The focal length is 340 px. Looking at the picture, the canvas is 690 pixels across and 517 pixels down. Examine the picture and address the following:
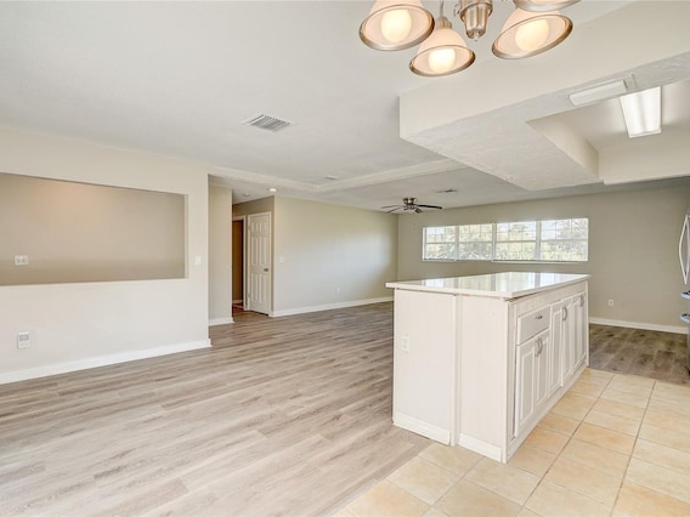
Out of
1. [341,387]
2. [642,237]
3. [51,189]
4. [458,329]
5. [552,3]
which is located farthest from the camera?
[642,237]

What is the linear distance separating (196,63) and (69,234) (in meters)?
3.24

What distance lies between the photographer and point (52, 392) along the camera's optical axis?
3.20 m

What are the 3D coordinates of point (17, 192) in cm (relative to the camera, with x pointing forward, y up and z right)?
(384, 75, -370)

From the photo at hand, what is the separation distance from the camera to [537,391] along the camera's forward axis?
8.71ft

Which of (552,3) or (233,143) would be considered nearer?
(552,3)

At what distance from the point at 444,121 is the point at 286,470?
2.51m

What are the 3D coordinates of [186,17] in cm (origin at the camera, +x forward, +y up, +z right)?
(183, 129, -85)

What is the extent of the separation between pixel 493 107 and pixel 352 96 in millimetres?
1090

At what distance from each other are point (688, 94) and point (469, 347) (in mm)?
2622

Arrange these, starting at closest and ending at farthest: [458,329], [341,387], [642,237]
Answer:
[458,329] → [341,387] → [642,237]

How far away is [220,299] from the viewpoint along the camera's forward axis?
20.9 ft

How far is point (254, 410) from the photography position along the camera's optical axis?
2857 millimetres

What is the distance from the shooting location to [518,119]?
237 cm

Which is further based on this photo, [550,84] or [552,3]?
[550,84]

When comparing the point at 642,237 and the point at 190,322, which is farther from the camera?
the point at 642,237

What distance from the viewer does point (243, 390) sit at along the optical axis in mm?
3292

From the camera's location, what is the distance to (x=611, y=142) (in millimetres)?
3889

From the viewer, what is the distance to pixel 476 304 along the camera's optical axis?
7.68ft

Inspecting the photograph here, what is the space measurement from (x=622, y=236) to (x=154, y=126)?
768cm

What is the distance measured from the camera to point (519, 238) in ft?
25.3

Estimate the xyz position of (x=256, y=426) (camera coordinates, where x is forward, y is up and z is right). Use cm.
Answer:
(260, -128, -67)

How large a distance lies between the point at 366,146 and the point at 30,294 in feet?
13.0
